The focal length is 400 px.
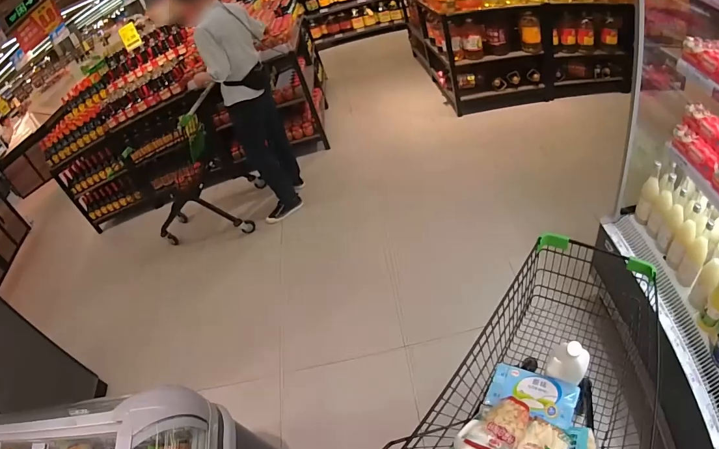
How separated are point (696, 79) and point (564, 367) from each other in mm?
979

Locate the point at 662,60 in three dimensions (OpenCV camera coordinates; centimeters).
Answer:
(242.8, -148.8, 239.9)

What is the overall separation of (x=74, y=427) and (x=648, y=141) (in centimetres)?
203.0

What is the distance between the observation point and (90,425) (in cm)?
80.0

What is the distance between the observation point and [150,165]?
2864 mm

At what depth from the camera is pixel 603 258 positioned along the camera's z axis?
64.53 inches

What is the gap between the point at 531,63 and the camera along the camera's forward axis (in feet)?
8.747

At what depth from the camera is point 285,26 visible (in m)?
2.517

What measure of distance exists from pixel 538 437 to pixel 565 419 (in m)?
0.107

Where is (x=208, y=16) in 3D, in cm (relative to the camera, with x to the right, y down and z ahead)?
(-70.2, -103.6, 166.1)

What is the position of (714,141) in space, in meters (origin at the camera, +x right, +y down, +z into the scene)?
(1.100, -0.331, 0.875)

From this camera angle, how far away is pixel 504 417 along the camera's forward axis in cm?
87.1

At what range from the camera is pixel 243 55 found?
192.6cm

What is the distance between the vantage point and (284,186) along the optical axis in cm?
267.3

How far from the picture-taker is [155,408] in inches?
31.30
